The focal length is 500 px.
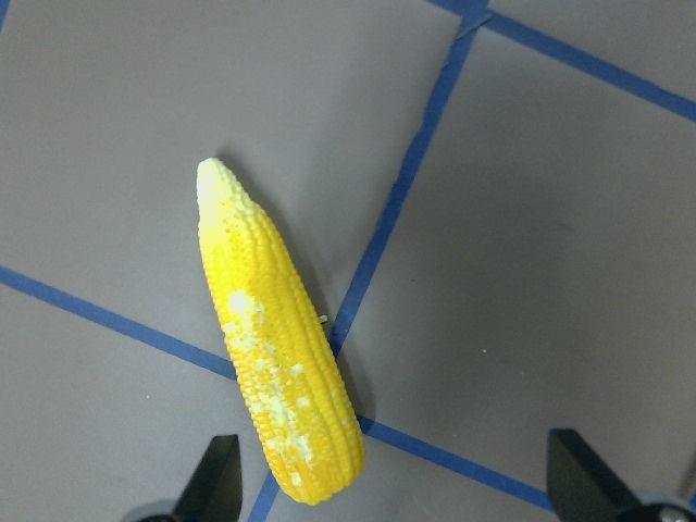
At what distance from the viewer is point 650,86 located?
275 millimetres

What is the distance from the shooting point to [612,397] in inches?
11.64

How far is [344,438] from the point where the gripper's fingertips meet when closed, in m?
0.10

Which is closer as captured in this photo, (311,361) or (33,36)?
(311,361)

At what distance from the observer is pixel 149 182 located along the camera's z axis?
0.28 m

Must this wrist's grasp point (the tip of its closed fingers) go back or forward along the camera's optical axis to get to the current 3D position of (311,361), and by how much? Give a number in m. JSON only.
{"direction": "forward", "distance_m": 0.093}

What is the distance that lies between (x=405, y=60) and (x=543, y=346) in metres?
0.18

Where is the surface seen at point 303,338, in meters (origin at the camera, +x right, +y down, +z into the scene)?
(-0.024, 0.038, 0.253)

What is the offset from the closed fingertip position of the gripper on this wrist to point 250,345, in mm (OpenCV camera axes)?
(-62, -17, 89)

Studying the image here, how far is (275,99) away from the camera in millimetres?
278

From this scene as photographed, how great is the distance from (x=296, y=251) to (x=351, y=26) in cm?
12.7

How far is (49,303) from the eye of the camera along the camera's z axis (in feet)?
0.96

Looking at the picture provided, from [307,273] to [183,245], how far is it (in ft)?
0.24

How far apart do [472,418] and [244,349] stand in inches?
5.59

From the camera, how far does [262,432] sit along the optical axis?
0.849 ft

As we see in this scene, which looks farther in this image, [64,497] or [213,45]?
[64,497]

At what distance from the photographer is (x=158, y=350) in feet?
0.97

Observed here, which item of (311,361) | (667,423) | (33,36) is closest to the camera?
(311,361)

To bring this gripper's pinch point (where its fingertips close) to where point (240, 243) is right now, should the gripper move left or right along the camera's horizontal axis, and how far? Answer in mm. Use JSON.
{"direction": "left", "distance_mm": 67}

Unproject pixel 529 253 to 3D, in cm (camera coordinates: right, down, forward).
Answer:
(10.1, -0.5, 28.6)

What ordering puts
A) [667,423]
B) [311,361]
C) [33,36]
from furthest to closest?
[667,423], [33,36], [311,361]

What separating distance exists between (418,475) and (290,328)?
5.07 inches

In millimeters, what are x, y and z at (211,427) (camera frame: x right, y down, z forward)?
(-83, 98, 301)

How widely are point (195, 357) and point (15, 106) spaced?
0.17 meters

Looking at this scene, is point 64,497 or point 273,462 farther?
point 64,497

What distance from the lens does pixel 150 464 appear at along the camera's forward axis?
304mm

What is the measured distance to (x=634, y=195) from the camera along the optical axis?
0.28 m
